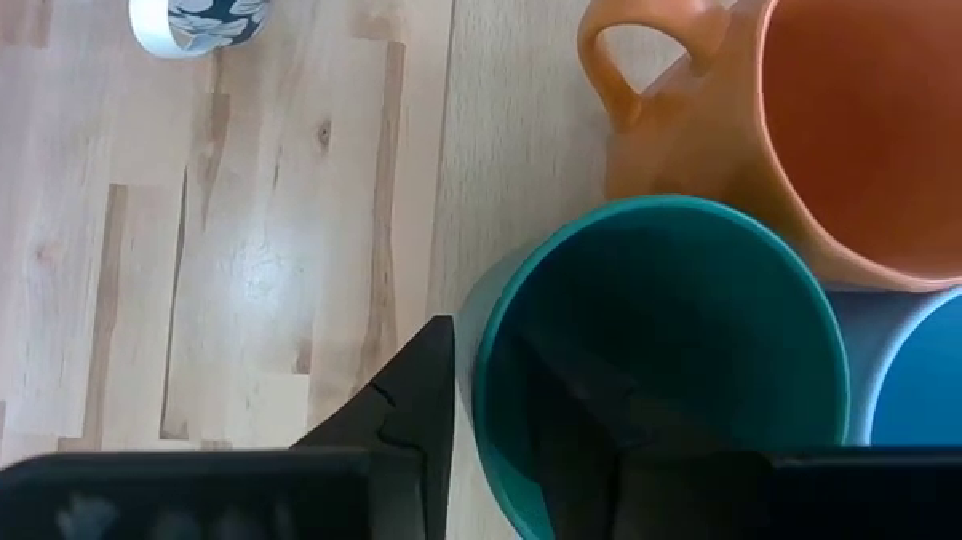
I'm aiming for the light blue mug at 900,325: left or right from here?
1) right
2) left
1
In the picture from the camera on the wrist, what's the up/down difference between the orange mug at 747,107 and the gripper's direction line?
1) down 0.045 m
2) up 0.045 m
2
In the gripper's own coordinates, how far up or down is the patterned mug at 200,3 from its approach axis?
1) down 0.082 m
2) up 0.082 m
2
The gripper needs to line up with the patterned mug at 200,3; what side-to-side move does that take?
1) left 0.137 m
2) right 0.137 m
1
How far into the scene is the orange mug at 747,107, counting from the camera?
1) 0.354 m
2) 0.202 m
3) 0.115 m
3
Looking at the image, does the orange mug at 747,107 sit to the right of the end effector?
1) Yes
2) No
1
